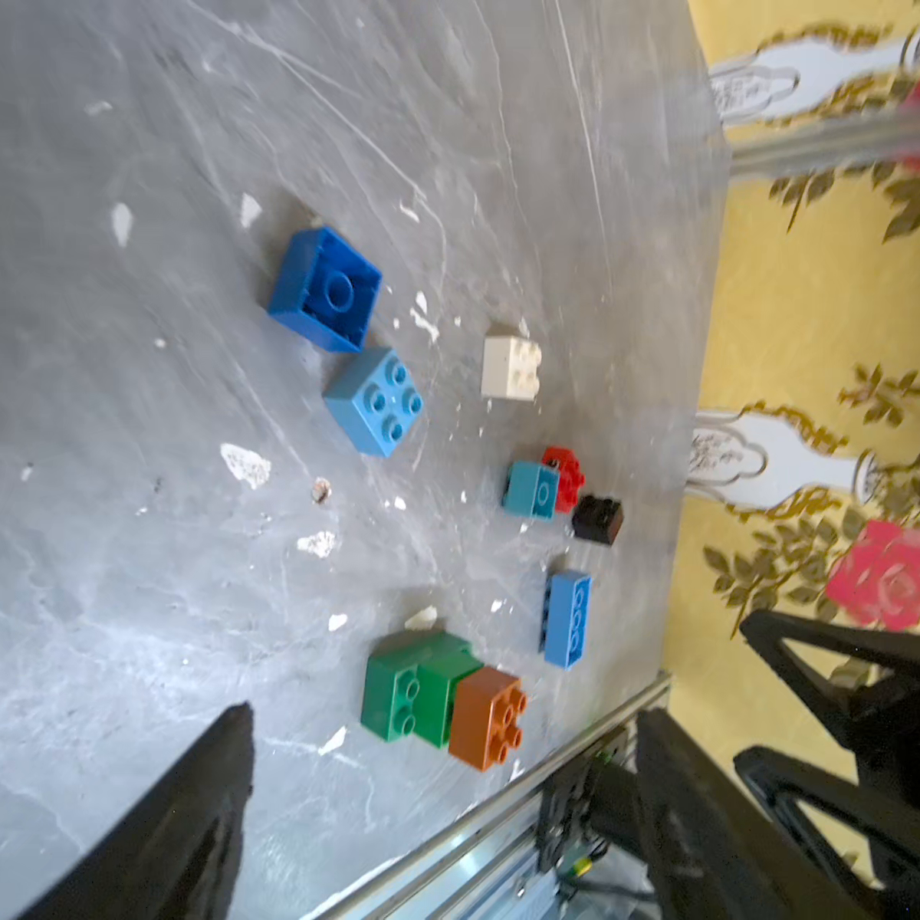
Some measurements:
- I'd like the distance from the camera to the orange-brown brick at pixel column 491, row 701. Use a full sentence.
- From the viewpoint of this photo, the orange-brown brick at pixel column 491, row 701 is 22.7 cm away.
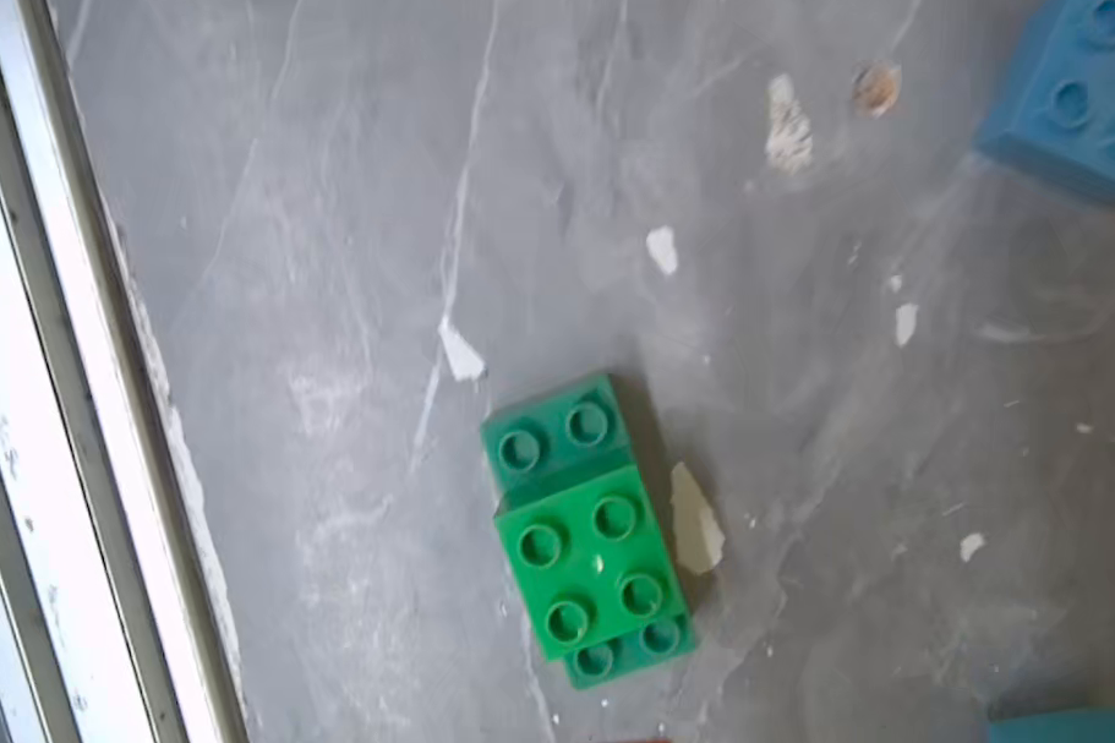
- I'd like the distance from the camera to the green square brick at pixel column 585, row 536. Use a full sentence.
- From the viewpoint of this photo, the green square brick at pixel column 585, row 536 is 18.1 cm away.
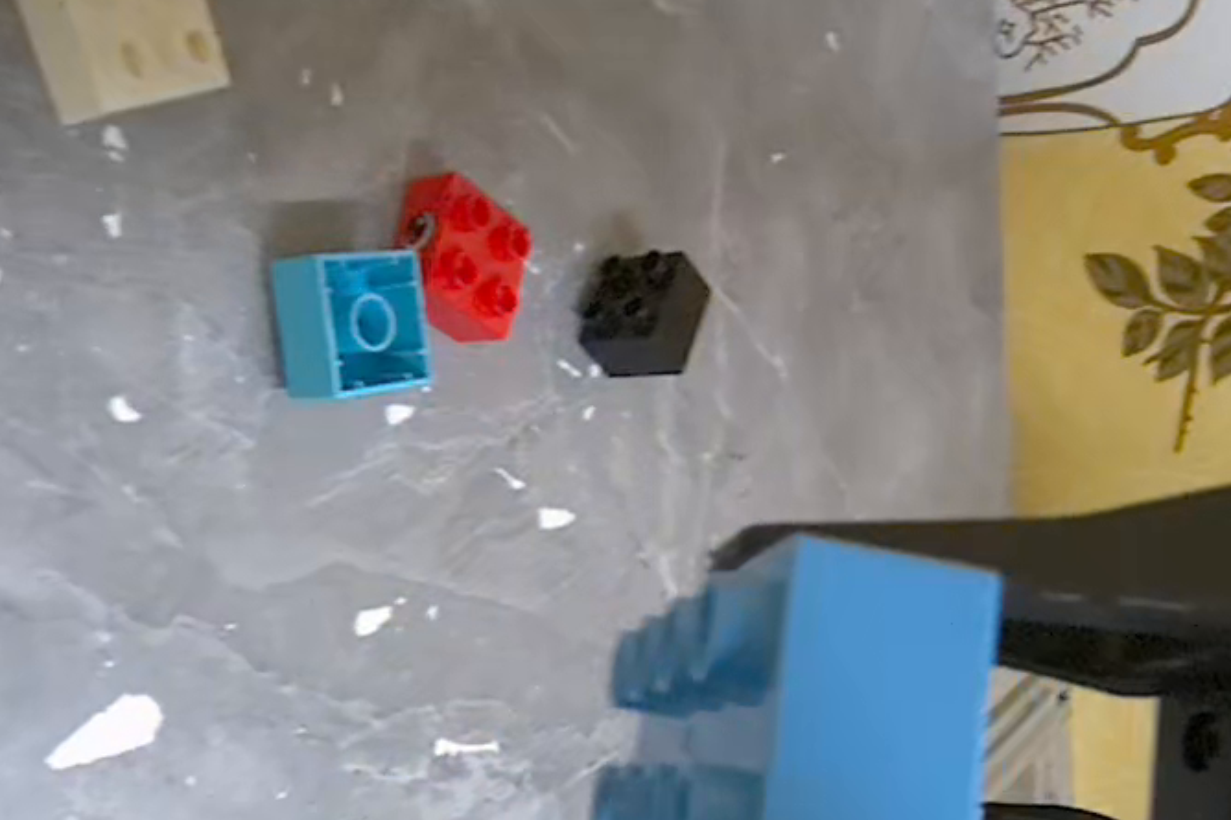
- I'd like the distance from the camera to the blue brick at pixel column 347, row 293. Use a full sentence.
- From the viewpoint of this photo, the blue brick at pixel column 347, row 293 is 30.6 cm away.
